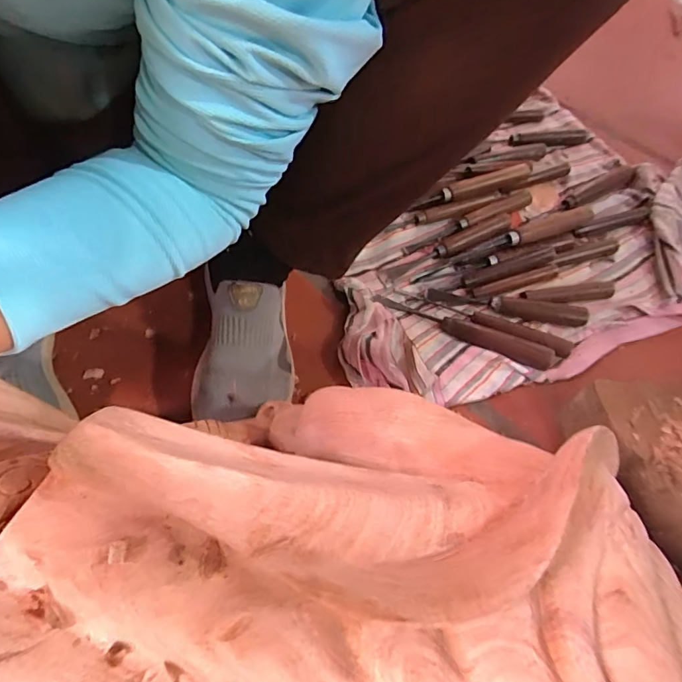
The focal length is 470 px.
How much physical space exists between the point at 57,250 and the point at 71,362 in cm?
31.0

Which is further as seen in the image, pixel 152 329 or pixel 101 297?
pixel 152 329

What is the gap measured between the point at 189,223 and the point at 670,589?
288 millimetres

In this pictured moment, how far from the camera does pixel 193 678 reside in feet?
0.566

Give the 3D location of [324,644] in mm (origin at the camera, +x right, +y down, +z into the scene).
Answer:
(-6, 114, 174)

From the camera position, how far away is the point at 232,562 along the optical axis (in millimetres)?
181

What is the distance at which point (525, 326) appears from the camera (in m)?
0.507

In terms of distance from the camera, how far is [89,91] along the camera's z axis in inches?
10.97

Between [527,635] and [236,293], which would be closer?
[527,635]

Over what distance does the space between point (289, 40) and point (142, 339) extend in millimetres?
364

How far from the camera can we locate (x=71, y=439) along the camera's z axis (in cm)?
17.3

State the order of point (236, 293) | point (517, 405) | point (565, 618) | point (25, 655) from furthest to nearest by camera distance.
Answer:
point (517, 405)
point (236, 293)
point (565, 618)
point (25, 655)

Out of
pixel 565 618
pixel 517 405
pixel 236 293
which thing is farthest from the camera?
pixel 517 405

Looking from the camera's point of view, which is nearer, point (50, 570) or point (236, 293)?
point (50, 570)

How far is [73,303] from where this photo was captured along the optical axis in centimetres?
18.5

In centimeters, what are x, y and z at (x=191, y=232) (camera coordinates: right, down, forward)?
(-7.2, -5.2, 22.3)

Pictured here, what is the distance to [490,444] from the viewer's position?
0.274 meters

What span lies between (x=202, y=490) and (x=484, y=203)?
517mm

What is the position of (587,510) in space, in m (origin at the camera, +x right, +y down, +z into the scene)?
(0.118, 0.081, 0.223)

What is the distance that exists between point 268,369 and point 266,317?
0.045 meters

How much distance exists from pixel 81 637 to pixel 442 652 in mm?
137

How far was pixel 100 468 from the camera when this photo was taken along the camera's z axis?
16.9 centimetres

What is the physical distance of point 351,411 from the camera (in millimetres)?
284
